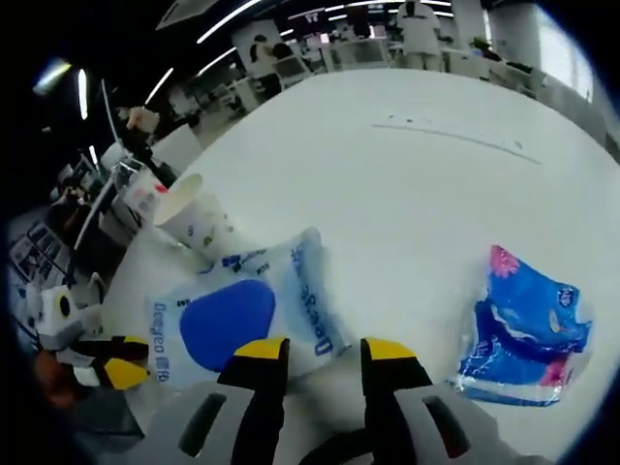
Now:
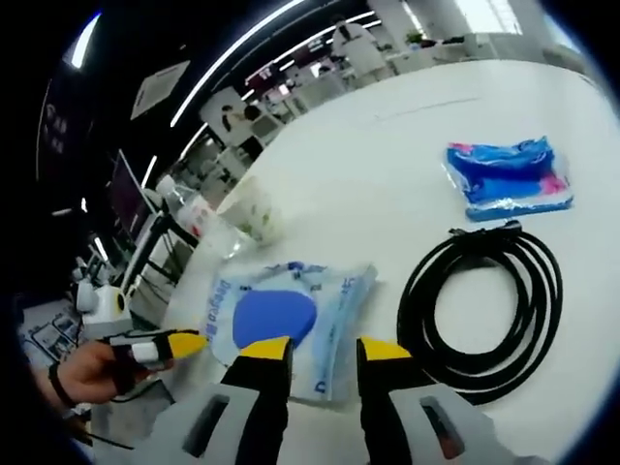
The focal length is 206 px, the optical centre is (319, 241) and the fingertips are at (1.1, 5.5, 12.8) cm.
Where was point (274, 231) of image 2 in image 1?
[219, 252]
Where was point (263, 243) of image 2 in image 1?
[205, 258]
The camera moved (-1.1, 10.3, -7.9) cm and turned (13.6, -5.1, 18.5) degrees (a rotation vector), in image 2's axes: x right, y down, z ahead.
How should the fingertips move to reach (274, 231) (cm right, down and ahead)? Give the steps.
Match in image 1: (219, 252)
Lens distortion: small
Without the rotation = (219, 252) rotated by (-13.6, 5.1, -18.5) degrees = (252, 330)
Disparity in y = 330 - 231 = 99 px
Pixels from centre = 330 - 241 = 89 px
Depth = (focal length · move down - pixels from centre · move ahead) / disparity = (206 · 10.3 - 89 · (-7.9)) / 99 = (2121.8 - (-703.1)) / 99 = 2824.9 / 99 = 28.5 cm
Right of the camera = (x - centre x) · depth / focal length = (274 - 319) · 28.5 / 206 = -6.2 cm
Down from the camera = (y - centre y) · depth / focal length = (231 - 241) · 28.5 / 206 = -1.4 cm
Offset = (right, down, depth) - fingertips = (-6.2, -1.4, 28.5) - (1.1, 5.5, 12.8) = (-7.3, -6.9, 15.7) cm
Between the fingers? no
